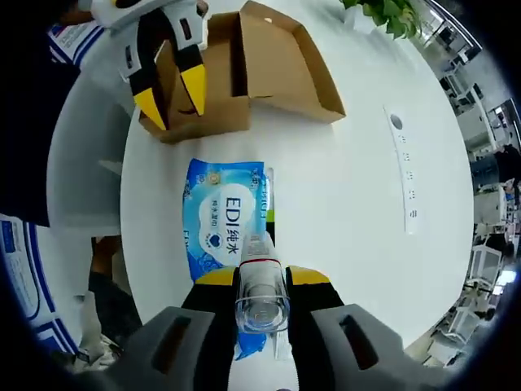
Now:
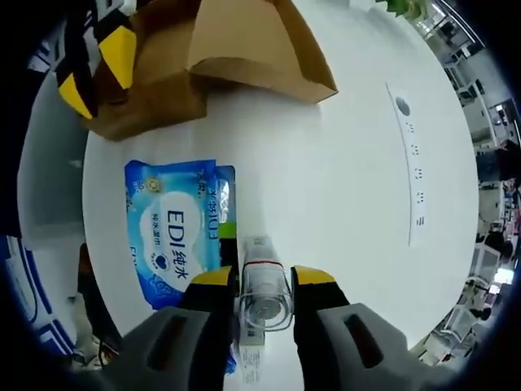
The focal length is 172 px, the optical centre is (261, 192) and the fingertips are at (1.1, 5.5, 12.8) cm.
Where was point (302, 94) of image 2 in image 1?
[320, 116]
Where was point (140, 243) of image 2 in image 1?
[196, 226]
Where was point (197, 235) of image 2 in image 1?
[250, 216]
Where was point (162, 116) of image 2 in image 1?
[218, 126]
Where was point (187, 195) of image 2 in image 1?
[243, 186]
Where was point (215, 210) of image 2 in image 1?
[266, 196]
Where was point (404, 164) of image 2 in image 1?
[397, 168]
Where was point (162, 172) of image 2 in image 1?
[223, 168]
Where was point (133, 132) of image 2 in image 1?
[189, 137]
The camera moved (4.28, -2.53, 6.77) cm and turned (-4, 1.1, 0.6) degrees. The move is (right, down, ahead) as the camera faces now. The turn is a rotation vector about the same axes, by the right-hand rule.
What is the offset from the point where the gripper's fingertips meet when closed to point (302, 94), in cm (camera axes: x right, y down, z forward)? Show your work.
In image 1: (320, 116)
Lens distortion: too large to triangulate
Estimated depth ≈ 16.1 cm
Right of the camera ≈ 4.5 cm
Down from the camera ≈ -10.7 cm
Offset = (right, down, depth) - fingertips = (4.5, -10.7, 16.1) - (1.1, 5.5, 12.8) = (3.4, -16.2, 3.3) cm
Between the fingers? no
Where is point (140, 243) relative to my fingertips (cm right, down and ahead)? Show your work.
In image 1: (196, 226)
Lens distortion: too large to triangulate
Estimated depth ≈ 15.1 cm
Right of the camera ≈ -13.5 cm
Down from the camera ≈ 5.8 cm
Offset = (right, down, depth) - fingertips = (-13.5, 5.8, 15.1) - (1.1, 5.5, 12.8) = (-14.6, 0.3, 2.3) cm
Between the fingers? no
